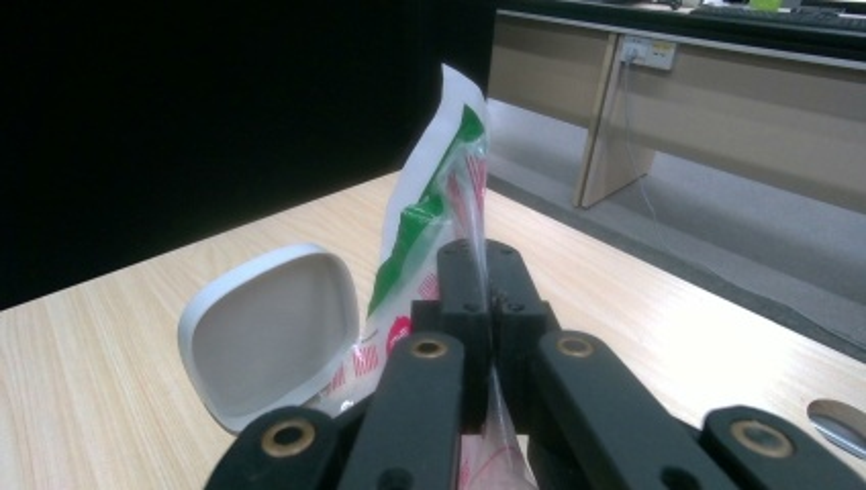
(1) open gripper how much for the lid near 270,341?
Solution: The estimated width of the lid near 270,341 is 7.6 centimetres.
(2) Judging from the image, how far is the disc near 840,425 from the lid near 270,341?
Solution: The straight-line distance between the disc near 840,425 and the lid near 270,341 is 39.6 centimetres.
(3) closest to cam between the lid near 270,341 and the disc near 840,425?
Solution: Comparing the lid near 270,341 and the disc near 840,425, the smaller distance from the camera belongs to the lid.
